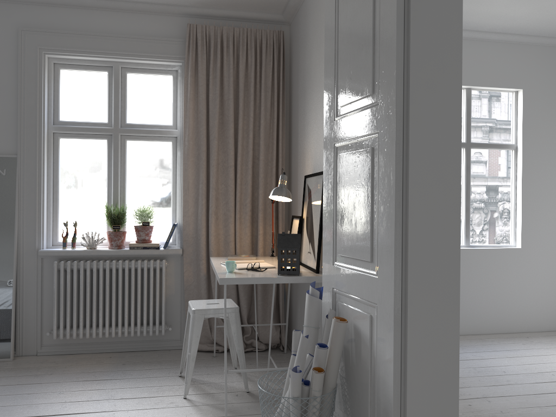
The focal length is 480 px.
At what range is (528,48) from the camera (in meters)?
4.56

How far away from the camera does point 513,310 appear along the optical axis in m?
4.54

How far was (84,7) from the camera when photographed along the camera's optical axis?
3.81m

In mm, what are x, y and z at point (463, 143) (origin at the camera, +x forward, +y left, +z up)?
(4516, -1739, 593)

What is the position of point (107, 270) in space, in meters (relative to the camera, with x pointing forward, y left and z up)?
(3.74, 1.32, -0.49)

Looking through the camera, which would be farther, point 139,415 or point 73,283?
point 73,283

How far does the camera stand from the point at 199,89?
387cm

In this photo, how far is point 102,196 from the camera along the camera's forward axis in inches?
156

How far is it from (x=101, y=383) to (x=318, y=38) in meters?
2.70

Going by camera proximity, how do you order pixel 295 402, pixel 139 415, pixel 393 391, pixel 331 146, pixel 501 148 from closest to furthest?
pixel 393 391 → pixel 295 402 → pixel 331 146 → pixel 139 415 → pixel 501 148

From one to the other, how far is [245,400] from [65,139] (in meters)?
2.51

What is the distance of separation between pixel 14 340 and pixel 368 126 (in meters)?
3.25

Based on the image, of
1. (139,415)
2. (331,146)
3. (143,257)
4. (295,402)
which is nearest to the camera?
(295,402)

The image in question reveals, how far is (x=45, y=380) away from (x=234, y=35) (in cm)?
293

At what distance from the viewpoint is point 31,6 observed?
375 centimetres

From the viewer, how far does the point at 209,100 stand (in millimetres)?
3887

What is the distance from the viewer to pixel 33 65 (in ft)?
12.2

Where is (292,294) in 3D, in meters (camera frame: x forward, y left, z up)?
(3.95, -0.12, -0.72)

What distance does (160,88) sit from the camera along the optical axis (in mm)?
4050

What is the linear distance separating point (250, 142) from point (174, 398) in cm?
202

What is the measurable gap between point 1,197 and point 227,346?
2079 mm

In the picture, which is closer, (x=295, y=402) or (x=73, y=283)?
(x=295, y=402)
